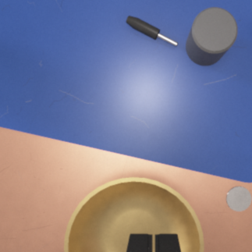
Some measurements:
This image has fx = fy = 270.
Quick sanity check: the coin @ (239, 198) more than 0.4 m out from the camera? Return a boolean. false
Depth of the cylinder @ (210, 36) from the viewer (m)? Roughly 0.189 m.
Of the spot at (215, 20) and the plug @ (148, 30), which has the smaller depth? The closer one is the spot at (215, 20).
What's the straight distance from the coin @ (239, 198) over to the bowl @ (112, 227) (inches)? About 4.3 in apart.
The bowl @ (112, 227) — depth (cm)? The depth is 22.2 cm.
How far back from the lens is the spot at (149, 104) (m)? 0.226 m.
